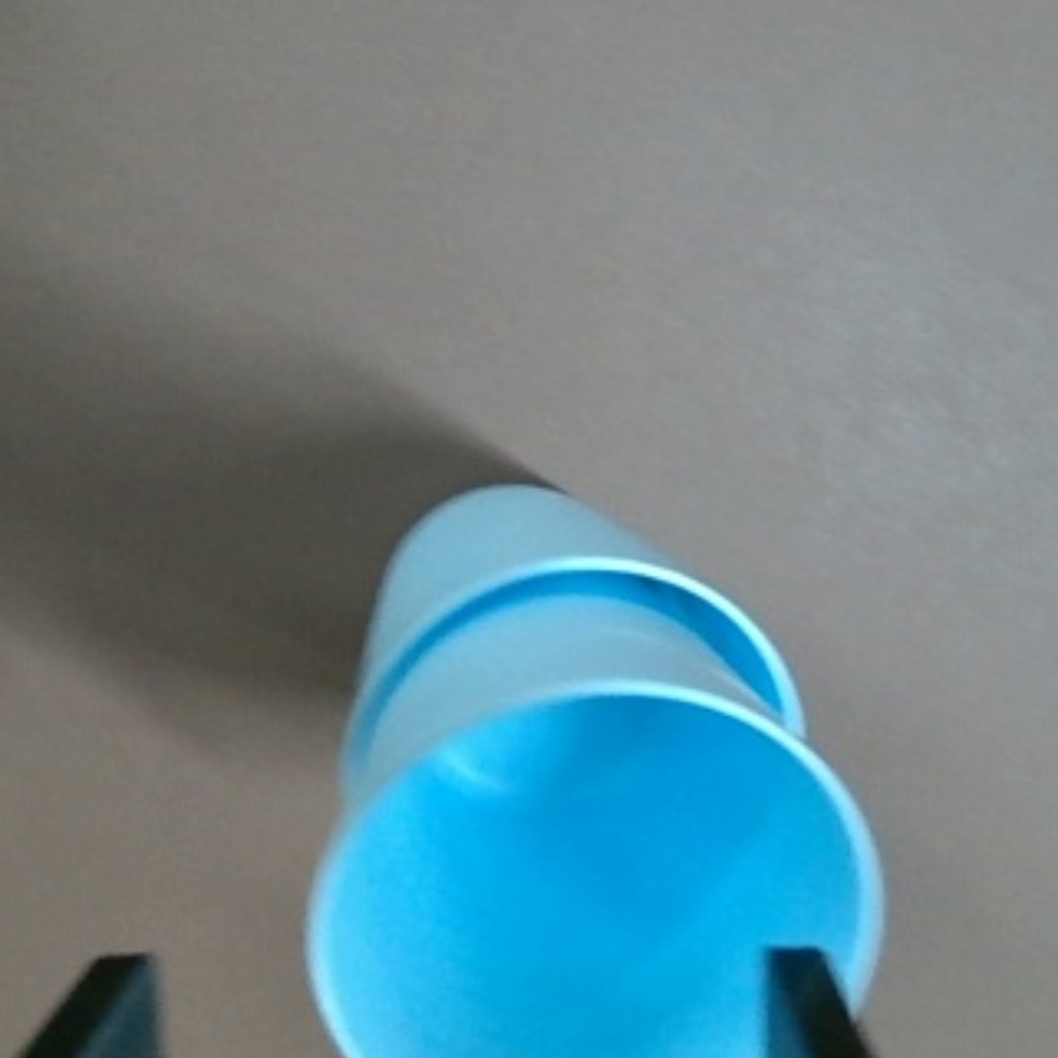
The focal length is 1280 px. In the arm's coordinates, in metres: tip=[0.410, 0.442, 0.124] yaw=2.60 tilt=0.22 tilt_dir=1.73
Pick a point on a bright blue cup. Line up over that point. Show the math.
Bright blue cup: pixel (594, 815)
Going straight down, the gripper lands at: (412, 634)
Offset right in the image: about 0.033 m
Offset up in the image: about -0.027 m
Image right, in the arm's axes = (cos(yaw), sin(yaw)) = (cos(2.60), sin(2.60)) = (-0.857, 0.516)
Image up, in the arm's axes = (-sin(yaw), cos(yaw)) = (-0.516, -0.857)
Move = offset right * image right + offset up * image up = 0.033 * (-0.857, 0.516) + (-0.027) * (-0.516, -0.857) = (-0.014, 0.040) m
New position = tip + move = (0.410, 0.442) + (-0.014, 0.040) = (0.396, 0.482) m
Length of the move = sqrt((-0.014)^2 + 0.040^2) = 0.042 m
Lined up before the move (within 0.02 m)? 0.042 >= 0.02, so no
